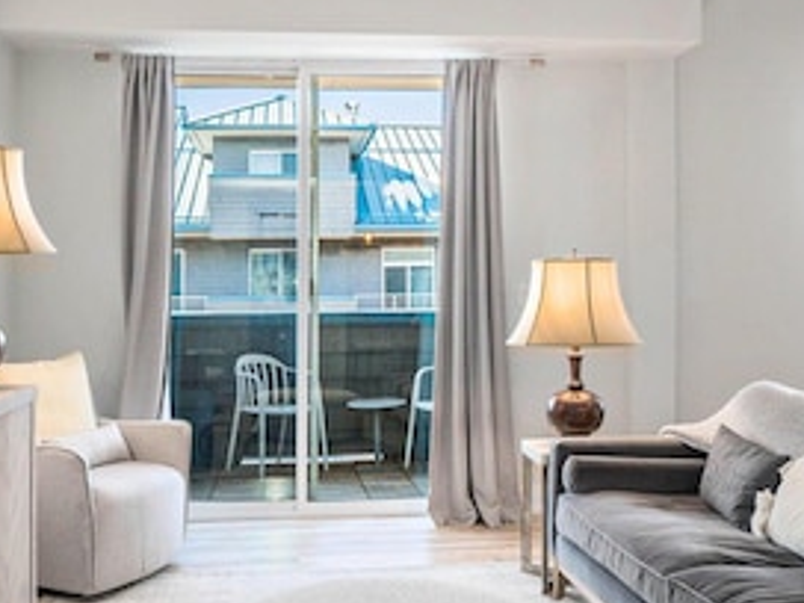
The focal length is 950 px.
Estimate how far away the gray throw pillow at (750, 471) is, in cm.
298.8
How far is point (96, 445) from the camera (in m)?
3.822
